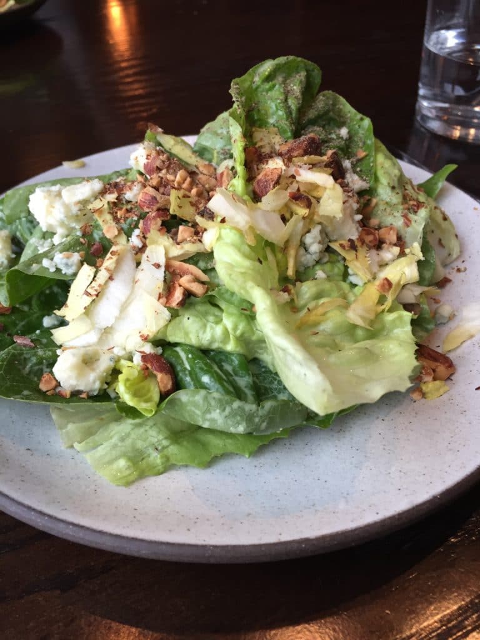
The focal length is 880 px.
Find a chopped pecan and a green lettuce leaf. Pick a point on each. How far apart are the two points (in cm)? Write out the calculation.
Chopped pecan: pixel (300, 147), depth ~ 40.7 cm
Green lettuce leaf: pixel (145, 442), depth ~ 35.1 cm
Gap across the image ~ 14.4 cm
Depth gap = 40.7 - 35.1 = 5.6 cm
Distance = sqrt(gap across the image**2 + depth gap**2) = sqrt(14.4**2 + 5.6**2) = 15.5 cm
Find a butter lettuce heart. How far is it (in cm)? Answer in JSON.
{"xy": [323, 341], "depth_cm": 36.3}
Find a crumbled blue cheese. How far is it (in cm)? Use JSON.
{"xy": [64, 207], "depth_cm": 40.4}
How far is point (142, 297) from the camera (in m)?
0.38
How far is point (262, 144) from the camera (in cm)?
42.3
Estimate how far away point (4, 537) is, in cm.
34.5
